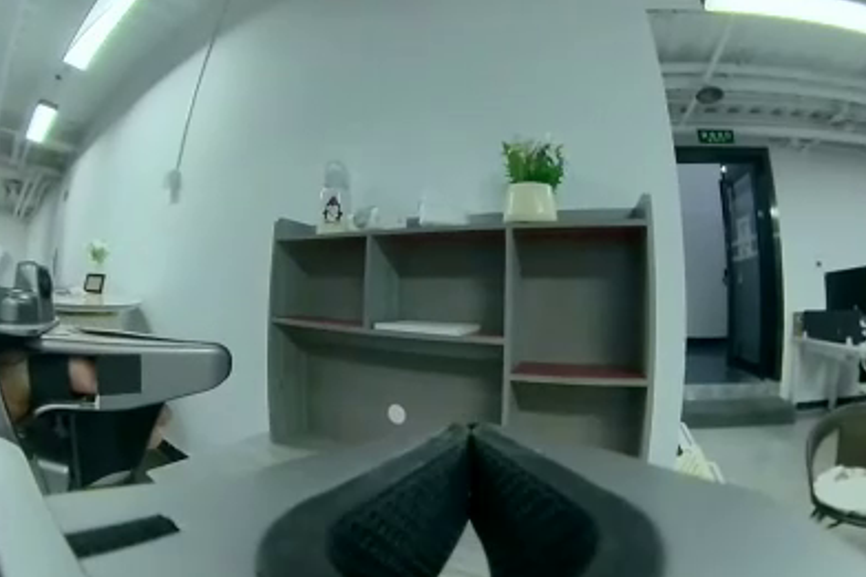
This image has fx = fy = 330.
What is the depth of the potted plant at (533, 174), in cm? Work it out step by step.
Physical span: about 15.0 cm
Edge pixels: (533, 140), (533, 219)
Apparent span = 219 - 140 = 79 px
Depth = focal length * physical span / apparent span = 330 * 15.0 / 79 = 62.7 cm
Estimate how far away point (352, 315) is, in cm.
82.7
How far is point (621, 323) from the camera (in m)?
0.637
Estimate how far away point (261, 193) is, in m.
1.005
